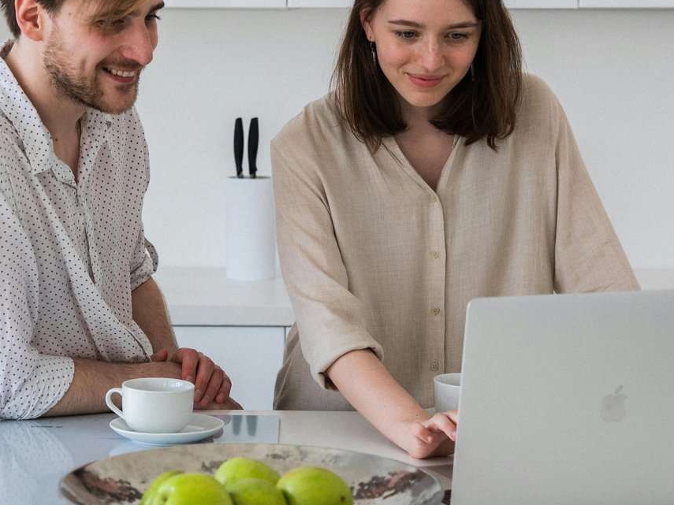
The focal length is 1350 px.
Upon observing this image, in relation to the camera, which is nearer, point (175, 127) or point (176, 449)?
point (176, 449)

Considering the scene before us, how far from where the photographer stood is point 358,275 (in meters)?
1.79

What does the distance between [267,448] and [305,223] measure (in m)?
0.50

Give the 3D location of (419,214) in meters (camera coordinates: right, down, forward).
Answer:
(0.11, -0.05, 1.81)

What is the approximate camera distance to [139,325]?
2019 millimetres

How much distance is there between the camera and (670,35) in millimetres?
3083

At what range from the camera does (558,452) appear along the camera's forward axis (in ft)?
4.11

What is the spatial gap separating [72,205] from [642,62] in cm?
174

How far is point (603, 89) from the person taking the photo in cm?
310

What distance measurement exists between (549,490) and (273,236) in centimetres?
169

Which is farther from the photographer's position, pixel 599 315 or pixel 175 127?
pixel 175 127

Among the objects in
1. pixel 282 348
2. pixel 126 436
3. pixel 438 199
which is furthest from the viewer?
pixel 282 348

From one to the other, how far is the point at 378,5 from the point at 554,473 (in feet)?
2.50

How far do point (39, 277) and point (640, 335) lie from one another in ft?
2.64

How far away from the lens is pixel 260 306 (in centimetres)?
260

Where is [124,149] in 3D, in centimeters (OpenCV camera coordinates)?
(-30, -15, 191)

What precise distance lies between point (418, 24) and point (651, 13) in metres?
1.48

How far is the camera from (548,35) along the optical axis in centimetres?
307

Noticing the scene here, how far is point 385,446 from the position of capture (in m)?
1.55

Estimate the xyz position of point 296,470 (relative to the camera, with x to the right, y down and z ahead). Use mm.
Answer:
(-34, 182, 1138)

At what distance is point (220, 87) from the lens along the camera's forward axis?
3.09m

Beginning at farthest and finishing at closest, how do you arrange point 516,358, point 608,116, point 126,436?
1. point 608,116
2. point 126,436
3. point 516,358

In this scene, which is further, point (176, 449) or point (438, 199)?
point (438, 199)
